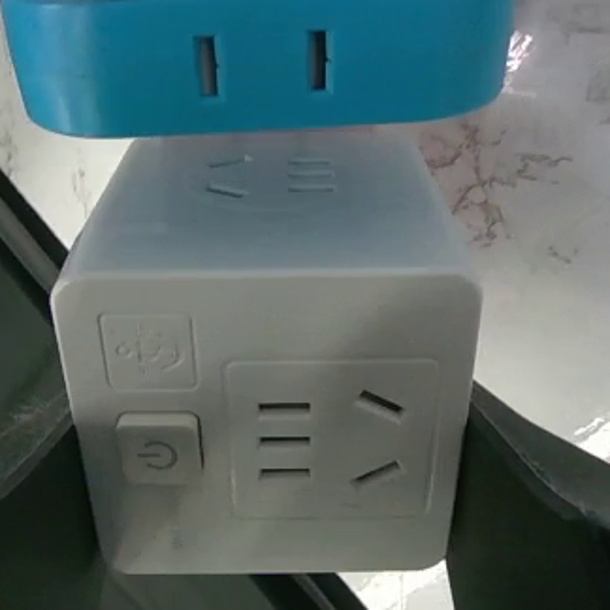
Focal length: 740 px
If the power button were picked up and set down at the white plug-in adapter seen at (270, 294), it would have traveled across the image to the right.
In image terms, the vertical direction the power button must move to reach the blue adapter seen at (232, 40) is up.
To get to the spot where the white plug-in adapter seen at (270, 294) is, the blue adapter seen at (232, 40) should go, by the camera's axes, 0.1 inches to the right, 1.1 inches down and 0.7 inches forward.
